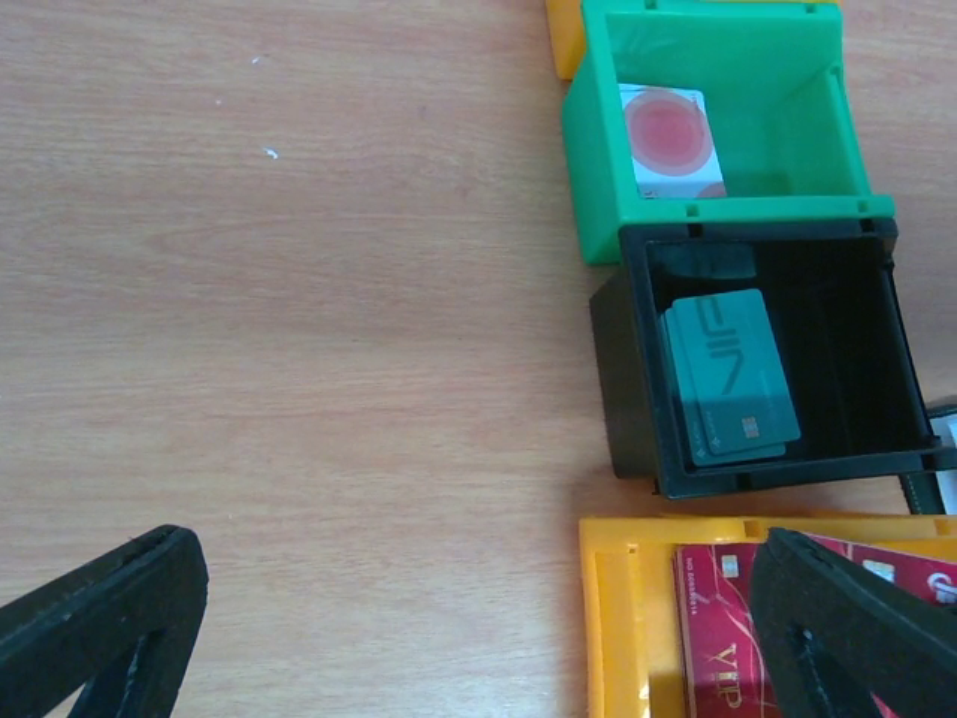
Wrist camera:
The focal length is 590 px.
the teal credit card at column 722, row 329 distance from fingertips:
26.7 cm
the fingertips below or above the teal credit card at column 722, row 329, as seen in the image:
below
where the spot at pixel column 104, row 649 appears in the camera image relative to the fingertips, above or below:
below
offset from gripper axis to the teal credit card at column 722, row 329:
13.3 cm to the right, 5.6 cm down
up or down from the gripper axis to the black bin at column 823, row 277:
down
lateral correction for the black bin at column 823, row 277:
right
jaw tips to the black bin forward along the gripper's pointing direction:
25.0 cm
